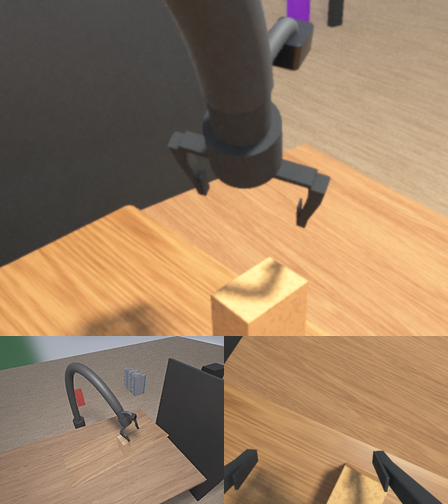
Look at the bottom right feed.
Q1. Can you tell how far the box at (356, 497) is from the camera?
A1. 7.1 inches

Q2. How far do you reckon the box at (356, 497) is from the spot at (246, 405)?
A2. 9.4 inches

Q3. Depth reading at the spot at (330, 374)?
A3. 12.1 inches

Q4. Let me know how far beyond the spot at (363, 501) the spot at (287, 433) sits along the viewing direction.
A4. 4.6 inches

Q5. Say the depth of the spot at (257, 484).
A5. 11.2 inches

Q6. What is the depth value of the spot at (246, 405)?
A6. 12.2 inches

